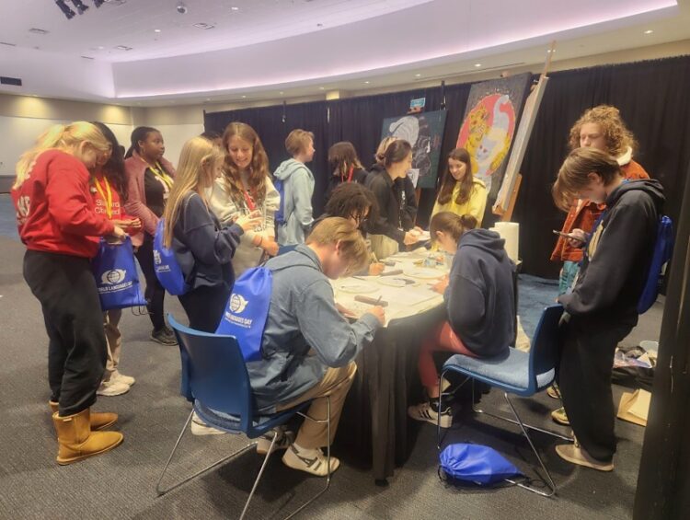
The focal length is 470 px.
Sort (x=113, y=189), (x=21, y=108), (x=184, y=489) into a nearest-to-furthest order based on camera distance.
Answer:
(x=184, y=489), (x=113, y=189), (x=21, y=108)

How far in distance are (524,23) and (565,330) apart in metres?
3.58

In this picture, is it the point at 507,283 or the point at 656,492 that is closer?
the point at 656,492

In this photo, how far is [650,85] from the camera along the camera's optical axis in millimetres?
4273

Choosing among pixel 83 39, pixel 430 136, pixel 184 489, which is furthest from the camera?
pixel 83 39

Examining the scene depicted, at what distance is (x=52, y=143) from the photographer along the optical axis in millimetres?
1898

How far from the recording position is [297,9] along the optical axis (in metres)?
5.84

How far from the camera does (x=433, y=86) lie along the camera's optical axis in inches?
239

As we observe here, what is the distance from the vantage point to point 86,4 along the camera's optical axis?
18.8 ft

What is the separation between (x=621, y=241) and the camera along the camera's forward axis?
5.45ft

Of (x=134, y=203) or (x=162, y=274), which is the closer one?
(x=162, y=274)

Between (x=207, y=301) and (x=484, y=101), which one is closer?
(x=207, y=301)

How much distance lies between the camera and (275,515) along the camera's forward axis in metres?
1.73

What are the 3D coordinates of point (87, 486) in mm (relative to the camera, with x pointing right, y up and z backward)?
(-1034, -910, -1877)

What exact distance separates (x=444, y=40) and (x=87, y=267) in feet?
14.7

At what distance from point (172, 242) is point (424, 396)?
4.82 ft

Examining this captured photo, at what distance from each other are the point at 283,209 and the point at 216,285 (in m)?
1.21

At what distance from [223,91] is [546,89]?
534 cm

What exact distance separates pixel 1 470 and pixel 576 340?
244 centimetres

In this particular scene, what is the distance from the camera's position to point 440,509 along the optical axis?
5.78 feet

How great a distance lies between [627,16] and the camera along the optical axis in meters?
3.65

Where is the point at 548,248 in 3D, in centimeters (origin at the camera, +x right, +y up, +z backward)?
(222, 13, -509)

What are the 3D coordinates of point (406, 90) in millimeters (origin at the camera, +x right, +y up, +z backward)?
(832, 2302, -6348)
